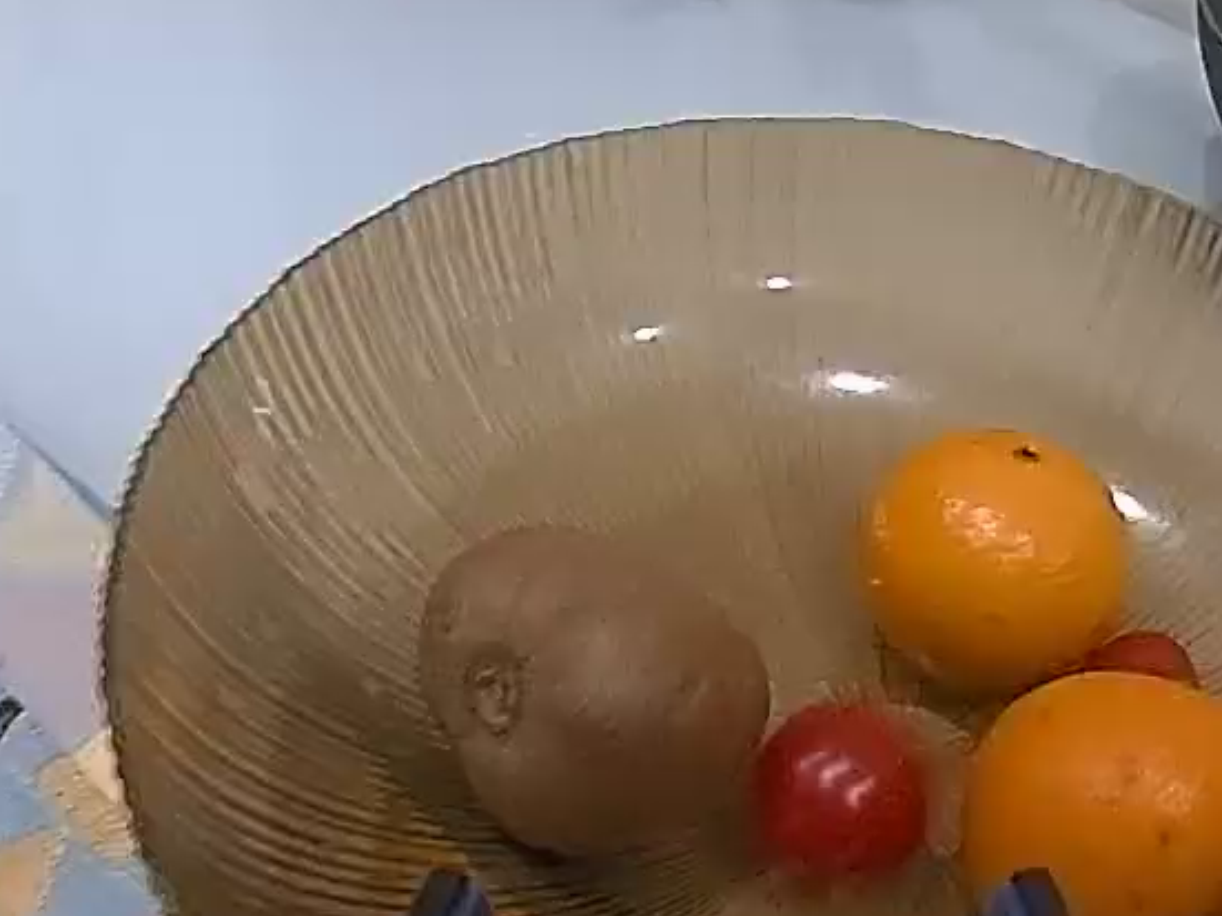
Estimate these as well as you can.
grip width for the brown kiwi at (599, 697)	51 mm.
the red tomato at (834, 768) width (real)	30 mm.
